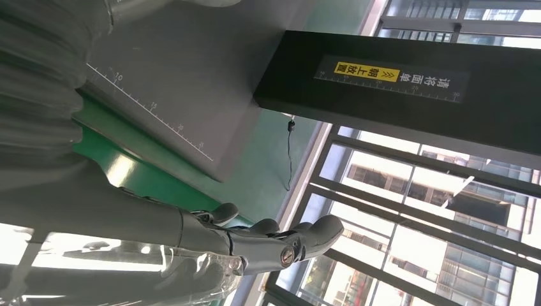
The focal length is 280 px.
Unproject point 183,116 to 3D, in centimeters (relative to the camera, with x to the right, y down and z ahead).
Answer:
(-9.0, -4.2, 28.8)

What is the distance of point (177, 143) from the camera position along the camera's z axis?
29.3 cm

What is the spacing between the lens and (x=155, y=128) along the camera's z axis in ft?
0.866

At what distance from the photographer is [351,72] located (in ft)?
1.109

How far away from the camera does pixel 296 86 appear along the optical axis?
0.360 metres

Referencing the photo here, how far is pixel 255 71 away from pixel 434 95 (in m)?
0.216

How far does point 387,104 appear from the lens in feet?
1.004

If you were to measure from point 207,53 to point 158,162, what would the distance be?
13.1cm

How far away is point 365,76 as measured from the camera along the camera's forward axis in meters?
0.329

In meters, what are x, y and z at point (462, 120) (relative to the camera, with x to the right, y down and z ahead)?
(0.193, -0.036, 0.272)

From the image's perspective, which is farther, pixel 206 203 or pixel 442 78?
pixel 206 203

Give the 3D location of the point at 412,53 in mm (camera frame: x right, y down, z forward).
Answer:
(167, -121, 318)

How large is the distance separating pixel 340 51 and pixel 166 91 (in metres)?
0.225

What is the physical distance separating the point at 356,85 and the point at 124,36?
24.7cm

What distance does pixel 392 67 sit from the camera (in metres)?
0.321

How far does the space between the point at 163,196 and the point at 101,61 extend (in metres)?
0.179

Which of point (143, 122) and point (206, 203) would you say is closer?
point (143, 122)

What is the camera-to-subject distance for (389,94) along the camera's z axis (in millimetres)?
310

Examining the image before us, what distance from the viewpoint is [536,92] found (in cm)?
25.6

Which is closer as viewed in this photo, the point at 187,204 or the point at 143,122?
the point at 143,122
